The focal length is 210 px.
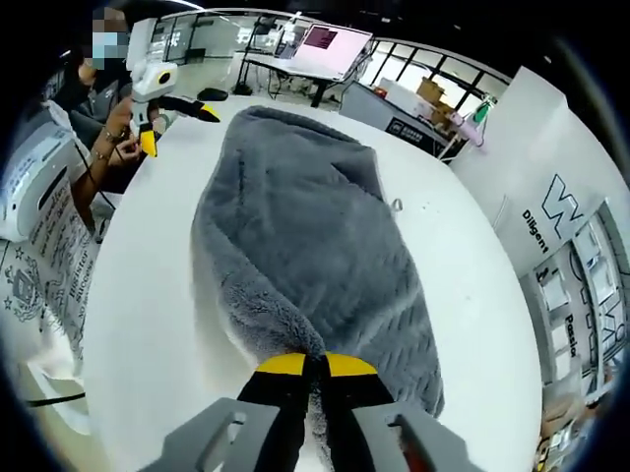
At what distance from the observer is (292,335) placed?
12.2cm

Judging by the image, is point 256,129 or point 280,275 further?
point 256,129

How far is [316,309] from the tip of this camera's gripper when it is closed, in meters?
0.085

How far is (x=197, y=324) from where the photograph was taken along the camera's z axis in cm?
17.0

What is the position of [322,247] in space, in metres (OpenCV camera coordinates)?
(0.009, -0.006, 0.262)

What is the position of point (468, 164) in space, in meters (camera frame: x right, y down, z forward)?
(2.013, -1.157, 2.013)

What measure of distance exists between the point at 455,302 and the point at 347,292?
24.1 centimetres

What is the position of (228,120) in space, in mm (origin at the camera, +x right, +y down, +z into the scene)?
(-205, -314, 390)

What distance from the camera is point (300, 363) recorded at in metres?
0.092

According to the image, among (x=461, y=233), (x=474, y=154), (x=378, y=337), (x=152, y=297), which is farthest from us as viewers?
(x=474, y=154)

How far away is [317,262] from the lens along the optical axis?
24.6cm

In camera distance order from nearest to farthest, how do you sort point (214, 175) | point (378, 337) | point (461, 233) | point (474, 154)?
point (378, 337)
point (214, 175)
point (461, 233)
point (474, 154)

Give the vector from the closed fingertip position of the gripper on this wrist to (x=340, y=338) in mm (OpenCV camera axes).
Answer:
(15, 35, 75)

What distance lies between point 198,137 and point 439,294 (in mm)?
544

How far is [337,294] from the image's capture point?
0.761 ft

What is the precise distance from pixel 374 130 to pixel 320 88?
0.347 metres

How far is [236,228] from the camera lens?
0.230 meters

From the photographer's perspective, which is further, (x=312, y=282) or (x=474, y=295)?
(x=474, y=295)

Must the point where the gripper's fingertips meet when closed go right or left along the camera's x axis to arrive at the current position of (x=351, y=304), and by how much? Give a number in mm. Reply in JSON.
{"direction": "right", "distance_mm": 31}

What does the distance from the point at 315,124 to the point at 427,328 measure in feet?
1.600

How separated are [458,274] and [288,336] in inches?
15.96

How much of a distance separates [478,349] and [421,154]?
0.826 metres

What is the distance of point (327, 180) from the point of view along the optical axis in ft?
1.115

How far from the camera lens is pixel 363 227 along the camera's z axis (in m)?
0.312

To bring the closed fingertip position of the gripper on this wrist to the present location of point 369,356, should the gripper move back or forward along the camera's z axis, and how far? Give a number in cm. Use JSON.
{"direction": "forward", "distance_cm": 7.1}

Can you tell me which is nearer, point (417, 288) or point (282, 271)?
point (282, 271)

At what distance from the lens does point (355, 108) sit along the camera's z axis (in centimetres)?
217.3
